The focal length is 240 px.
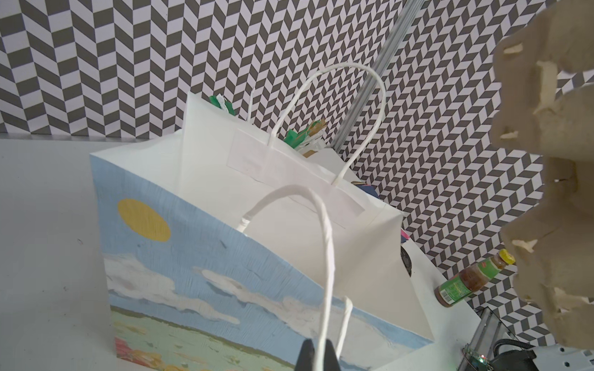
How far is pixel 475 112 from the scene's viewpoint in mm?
659

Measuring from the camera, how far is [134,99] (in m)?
0.515

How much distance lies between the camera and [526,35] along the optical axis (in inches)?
5.19

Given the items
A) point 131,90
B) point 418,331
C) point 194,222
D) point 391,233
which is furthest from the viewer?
point 131,90

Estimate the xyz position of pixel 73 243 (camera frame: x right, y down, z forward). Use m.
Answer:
(-0.308, 0.078, 0.343)

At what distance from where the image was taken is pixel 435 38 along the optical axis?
0.725m

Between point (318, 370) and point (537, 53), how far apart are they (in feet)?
0.578

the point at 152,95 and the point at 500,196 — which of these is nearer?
the point at 152,95

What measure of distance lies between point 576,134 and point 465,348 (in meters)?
0.582

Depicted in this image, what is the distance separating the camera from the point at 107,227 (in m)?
0.134

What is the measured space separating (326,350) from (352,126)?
0.944 metres

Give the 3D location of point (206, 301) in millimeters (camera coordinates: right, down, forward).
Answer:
(-61, 76, 160)

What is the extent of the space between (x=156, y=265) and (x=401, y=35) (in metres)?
0.905

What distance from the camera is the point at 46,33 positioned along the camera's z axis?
0.409 meters

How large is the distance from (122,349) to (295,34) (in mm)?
661

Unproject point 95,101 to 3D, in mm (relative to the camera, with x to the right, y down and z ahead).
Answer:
(-367, -139, 484)

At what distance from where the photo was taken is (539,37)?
0.403 ft

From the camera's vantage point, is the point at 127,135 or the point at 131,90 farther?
the point at 127,135

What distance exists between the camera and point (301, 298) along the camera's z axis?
0.457 ft

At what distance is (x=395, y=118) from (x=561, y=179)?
2.408ft

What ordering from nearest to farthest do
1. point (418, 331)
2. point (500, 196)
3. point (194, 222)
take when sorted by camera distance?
point (194, 222), point (418, 331), point (500, 196)

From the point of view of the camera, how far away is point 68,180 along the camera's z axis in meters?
0.411
